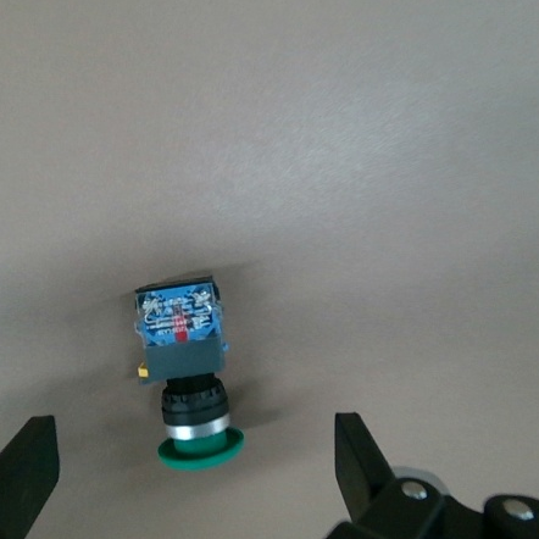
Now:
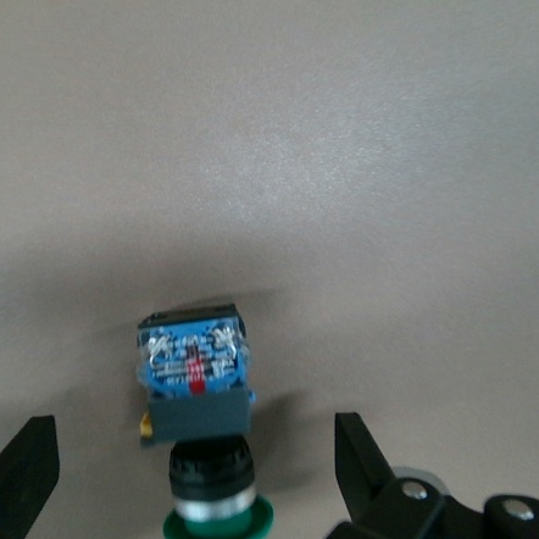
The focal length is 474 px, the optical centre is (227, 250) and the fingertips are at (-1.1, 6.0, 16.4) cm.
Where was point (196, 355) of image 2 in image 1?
[180, 312]
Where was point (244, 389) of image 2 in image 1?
[218, 339]
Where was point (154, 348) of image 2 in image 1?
[148, 307]
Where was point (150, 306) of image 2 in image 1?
[146, 279]
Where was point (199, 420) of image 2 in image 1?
[183, 362]
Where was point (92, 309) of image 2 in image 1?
[99, 282]
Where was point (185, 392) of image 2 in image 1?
[172, 340]
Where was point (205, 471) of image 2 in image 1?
[188, 402]
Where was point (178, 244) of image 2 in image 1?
[168, 228]
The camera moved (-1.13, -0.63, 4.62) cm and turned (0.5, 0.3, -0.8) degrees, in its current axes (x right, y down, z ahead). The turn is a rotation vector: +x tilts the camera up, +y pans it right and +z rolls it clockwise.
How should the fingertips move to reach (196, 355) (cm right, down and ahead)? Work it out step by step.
In image 1: (180, 312)
Lens distortion: small
With the camera's turn undone = (180, 312) rotated by (-0.5, -0.3, 0.8) degrees = (177, 316)
Parallax in y = 316 − 355 = -39 px
Pixels from centre = 316 − 250 = 66 px
Depth = (focal length × move down − pixels from centre × move ahead) ÷ parallax = (474 × (-0.63) − 66 × 4.62) ÷ (-39) = (-298.62 − 304.92) ÷ (-39) = -603.54 ÷ (-39) = 15.5 cm
Right of the camera = (x − centre x) × depth ÷ focal length = (196 − 227) × 15.5 ÷ 474 = -1.0 cm
Down from the camera = (y − centre y) × depth ÷ focal length = (355 − 250) × 15.5 ÷ 474 = 3.4 cm
Offset = (right, down, depth) − fingertips = (-1.0, 3.4, 15.5) − (-1.1, 6.0, 16.4) = (0.1, -2.6, -0.9) cm
Is that point where the fingertips would close? no
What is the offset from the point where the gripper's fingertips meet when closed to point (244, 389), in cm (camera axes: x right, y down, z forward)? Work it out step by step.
In image 1: (218, 339)
Lens distortion: small
With the camera's turn undone = (218, 339) rotated by (-0.5, -0.3, 0.8) degrees = (214, 343)
Parallax in y = 343 − 389 = -46 px
Pixels from centre = 343 − 250 = 93 px
Depth = (focal length × move down − pixels from centre × move ahead) ÷ parallax = (474 × (-0.63) − 93 × 4.62) ÷ (-46) = (-298.62 − 429.66) ÷ (-46) = -728.28 ÷ (-46) = 15.8 cm
Right of the camera = (x − centre x) × depth ÷ focal length = (244 − 227) × 15.8 ÷ 474 = 0.6 cm
Down from the camera = (y − centre y) × depth ÷ focal length = (389 − 250) × 15.8 ÷ 474 = 4.6 cm
Offset = (right, down, depth) − fingertips = (0.6, 4.6, 15.8) − (-1.1, 6.0, 16.4) = (1.7, -1.4, -0.6) cm
Is that point where the fingertips would close? maybe
